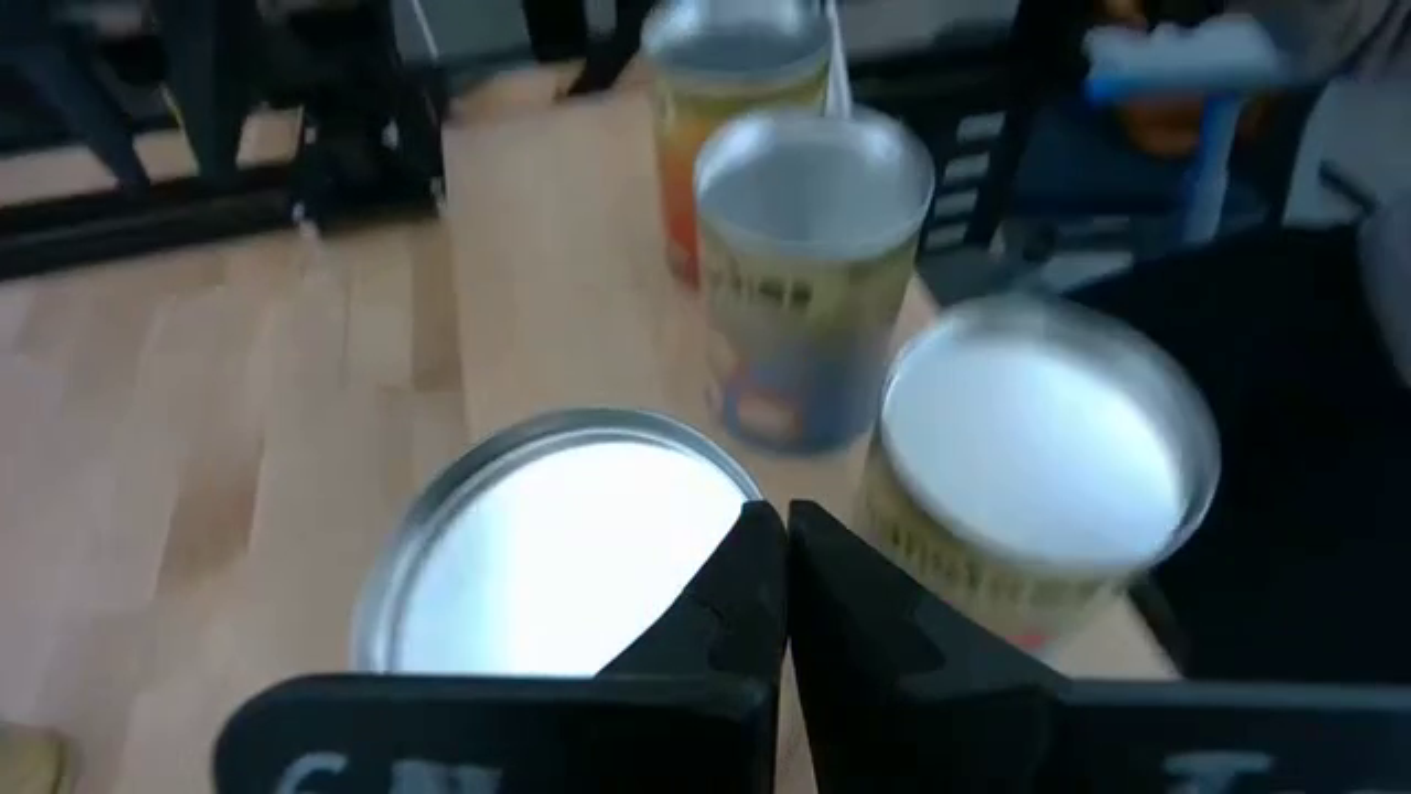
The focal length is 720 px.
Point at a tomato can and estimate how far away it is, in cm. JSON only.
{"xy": [1041, 475], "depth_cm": 15.1}
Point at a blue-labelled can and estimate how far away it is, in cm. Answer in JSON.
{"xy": [816, 184], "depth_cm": 21.3}
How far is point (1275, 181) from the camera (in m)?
0.989
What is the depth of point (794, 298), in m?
0.205
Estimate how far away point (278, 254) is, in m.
0.554
